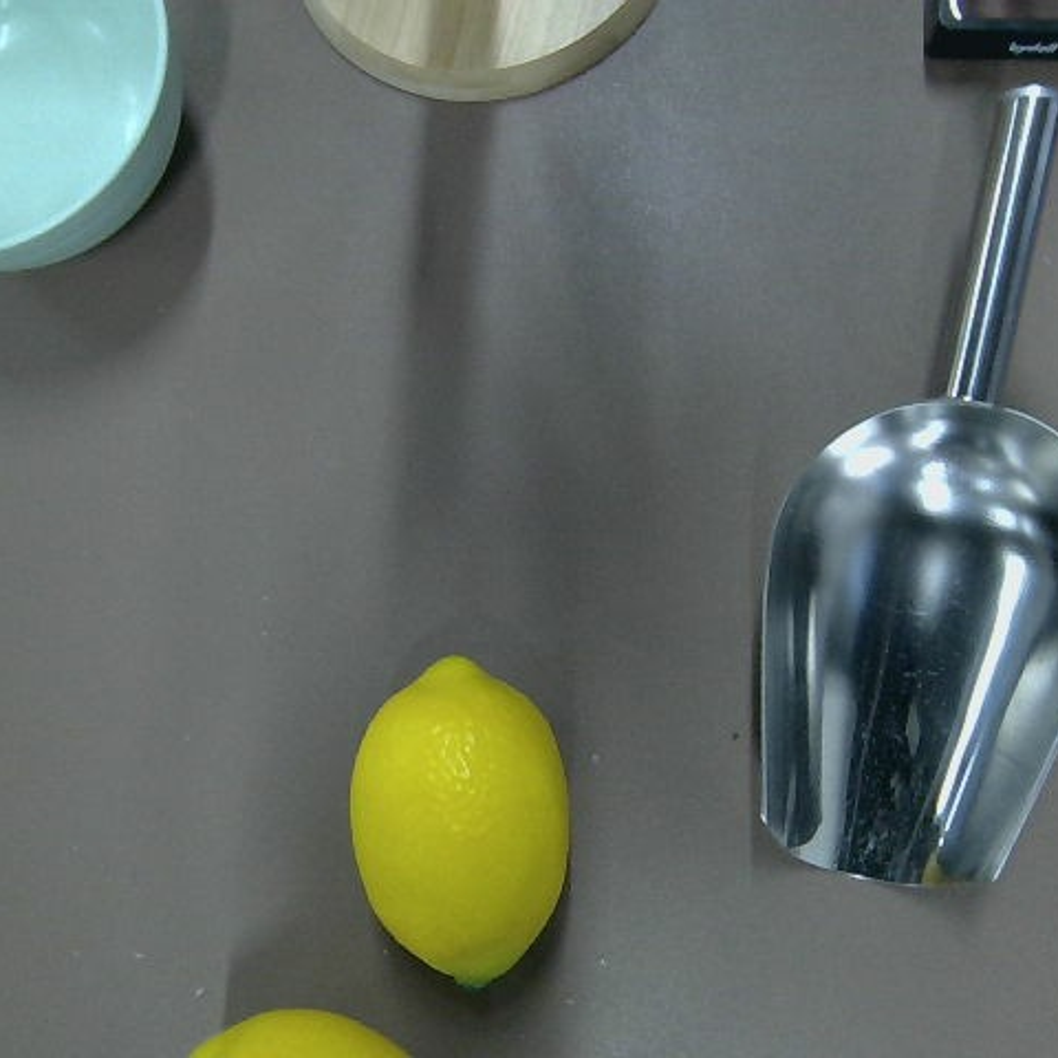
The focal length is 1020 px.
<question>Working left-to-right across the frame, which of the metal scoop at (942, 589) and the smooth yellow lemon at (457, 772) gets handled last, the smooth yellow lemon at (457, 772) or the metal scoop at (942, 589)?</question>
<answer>the metal scoop</answer>
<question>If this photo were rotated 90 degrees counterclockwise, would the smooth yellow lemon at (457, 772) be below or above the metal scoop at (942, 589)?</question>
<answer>below</answer>
